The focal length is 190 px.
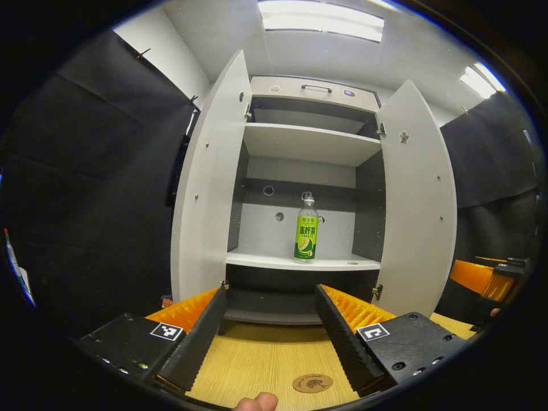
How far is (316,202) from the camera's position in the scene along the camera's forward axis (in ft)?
2.392

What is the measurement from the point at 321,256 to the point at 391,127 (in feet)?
1.921

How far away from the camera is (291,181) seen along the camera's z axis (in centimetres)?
73.4

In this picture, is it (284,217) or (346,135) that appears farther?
(284,217)

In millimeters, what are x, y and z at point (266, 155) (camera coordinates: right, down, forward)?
(-32, -239, 741)

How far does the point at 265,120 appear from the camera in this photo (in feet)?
2.309

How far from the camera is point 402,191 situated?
39.3cm

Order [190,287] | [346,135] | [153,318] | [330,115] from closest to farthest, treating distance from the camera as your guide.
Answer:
[153,318] → [190,287] → [346,135] → [330,115]

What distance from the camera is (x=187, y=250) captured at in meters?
0.228

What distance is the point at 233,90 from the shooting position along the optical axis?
335 mm

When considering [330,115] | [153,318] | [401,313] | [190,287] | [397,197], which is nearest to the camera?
[153,318]

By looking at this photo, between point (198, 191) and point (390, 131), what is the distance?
1.831 ft

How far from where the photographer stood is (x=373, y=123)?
542 mm

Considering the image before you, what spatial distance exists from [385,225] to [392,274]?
0.171m

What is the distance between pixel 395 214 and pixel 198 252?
479 mm

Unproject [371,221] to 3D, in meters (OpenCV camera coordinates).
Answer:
(0.337, 0.062, 0.561)

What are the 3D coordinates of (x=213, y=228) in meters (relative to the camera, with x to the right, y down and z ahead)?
(-0.117, 0.050, 0.338)

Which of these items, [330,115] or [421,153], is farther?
[330,115]

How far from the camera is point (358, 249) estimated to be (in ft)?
2.102

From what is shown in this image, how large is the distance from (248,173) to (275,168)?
0.115 meters

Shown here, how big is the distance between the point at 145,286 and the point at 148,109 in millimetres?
1107

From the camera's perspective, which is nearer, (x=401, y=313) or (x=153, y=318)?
(x=153, y=318)

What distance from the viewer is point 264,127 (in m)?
0.524
